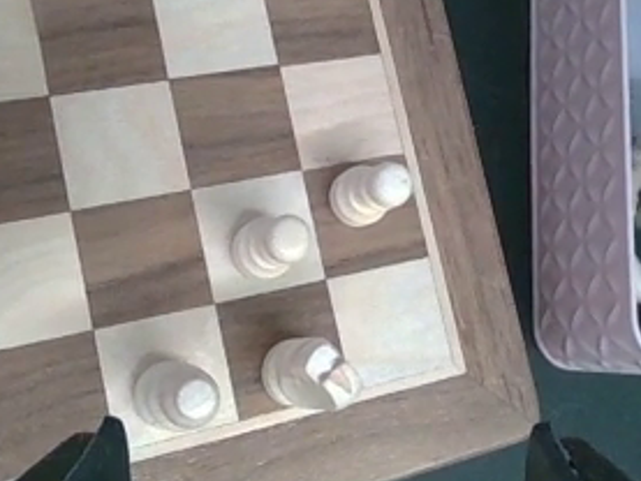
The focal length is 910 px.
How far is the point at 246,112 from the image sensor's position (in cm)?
24.0

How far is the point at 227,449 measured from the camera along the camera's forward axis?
229 millimetres

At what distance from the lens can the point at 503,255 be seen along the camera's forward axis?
11.34 inches

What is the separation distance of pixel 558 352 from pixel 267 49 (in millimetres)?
126

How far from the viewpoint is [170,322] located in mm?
228

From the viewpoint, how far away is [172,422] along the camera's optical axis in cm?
21.3

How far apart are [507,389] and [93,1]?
0.153 metres

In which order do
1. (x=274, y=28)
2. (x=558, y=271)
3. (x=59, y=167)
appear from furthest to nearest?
(x=558, y=271)
(x=274, y=28)
(x=59, y=167)

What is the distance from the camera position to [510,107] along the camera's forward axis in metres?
0.295

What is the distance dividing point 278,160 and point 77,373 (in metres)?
0.074

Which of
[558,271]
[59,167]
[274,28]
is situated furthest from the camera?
[558,271]

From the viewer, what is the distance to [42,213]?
22.1 centimetres

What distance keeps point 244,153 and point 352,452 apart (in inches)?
3.24

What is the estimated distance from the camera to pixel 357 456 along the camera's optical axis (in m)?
0.240

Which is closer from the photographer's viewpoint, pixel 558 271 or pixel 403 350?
pixel 403 350

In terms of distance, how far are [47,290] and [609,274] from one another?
5.83 inches

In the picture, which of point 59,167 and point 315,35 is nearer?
point 59,167

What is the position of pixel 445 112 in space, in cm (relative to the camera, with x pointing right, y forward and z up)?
(3.6, 25.9, 3.7)

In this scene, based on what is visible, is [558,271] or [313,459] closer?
[313,459]

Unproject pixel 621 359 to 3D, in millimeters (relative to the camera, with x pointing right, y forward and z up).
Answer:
(83, 253, -33)

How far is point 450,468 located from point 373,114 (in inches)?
4.21

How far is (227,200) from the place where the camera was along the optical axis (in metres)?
0.236

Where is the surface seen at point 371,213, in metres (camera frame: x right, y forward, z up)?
(0.013, 0.238, 0.007)
